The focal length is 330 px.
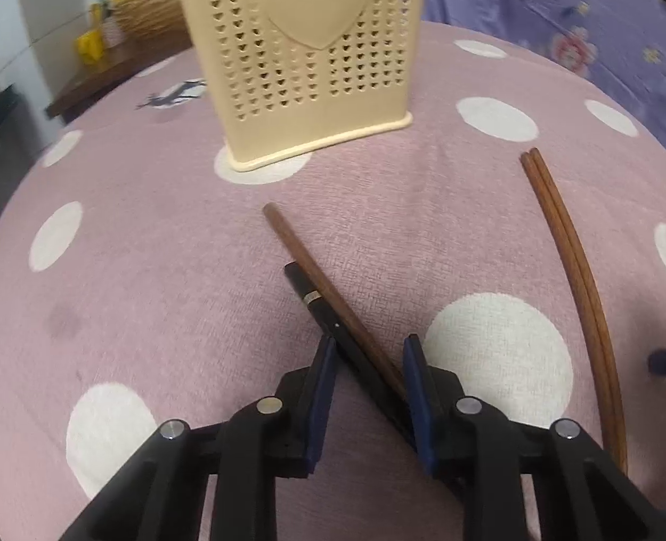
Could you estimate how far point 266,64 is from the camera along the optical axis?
0.14 meters

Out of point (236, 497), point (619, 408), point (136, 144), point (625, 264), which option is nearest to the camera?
point (236, 497)

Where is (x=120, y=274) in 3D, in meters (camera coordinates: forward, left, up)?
(0.163, 0.126, -0.003)

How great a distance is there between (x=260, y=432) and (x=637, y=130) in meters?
0.43

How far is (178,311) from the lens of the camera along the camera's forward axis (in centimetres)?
14.7

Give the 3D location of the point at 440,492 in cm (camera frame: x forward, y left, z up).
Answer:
(9.5, -3.6, -8.2)

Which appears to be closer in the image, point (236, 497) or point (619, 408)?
point (236, 497)

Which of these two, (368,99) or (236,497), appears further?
(368,99)

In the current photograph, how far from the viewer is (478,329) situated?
128 mm

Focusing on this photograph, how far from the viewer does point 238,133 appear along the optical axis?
0.579 ft

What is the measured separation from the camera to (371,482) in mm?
100

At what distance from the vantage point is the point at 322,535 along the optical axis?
0.295 feet

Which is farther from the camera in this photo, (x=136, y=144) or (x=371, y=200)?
(x=136, y=144)

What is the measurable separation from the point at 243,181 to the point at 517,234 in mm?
163

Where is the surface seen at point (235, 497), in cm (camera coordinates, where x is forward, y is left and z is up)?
(5.2, 2.1, -4.5)

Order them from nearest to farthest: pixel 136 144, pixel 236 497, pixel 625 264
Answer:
pixel 236 497, pixel 625 264, pixel 136 144

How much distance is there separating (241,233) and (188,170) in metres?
0.08

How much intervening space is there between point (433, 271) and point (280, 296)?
0.232ft

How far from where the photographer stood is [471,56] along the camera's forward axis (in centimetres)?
29.8

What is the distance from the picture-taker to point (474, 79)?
0.853ft

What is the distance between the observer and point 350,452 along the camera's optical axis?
107 mm

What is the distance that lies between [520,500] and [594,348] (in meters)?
0.11

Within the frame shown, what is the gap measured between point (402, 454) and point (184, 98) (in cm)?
35.7
